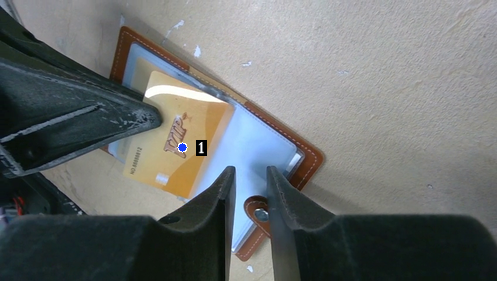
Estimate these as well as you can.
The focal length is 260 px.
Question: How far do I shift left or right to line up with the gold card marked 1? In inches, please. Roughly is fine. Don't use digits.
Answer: two inches to the left

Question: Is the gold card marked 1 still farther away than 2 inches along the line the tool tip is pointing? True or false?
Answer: false

